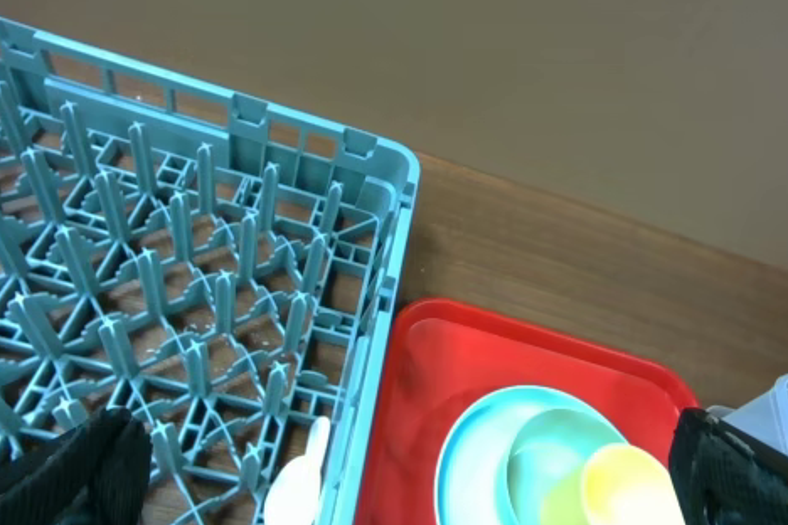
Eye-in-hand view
Query: What is the distance that the fingertips are from the yellow cup in mm? A rough figure will do. Tell me briefly.
Result: 308 millimetres, roughly.
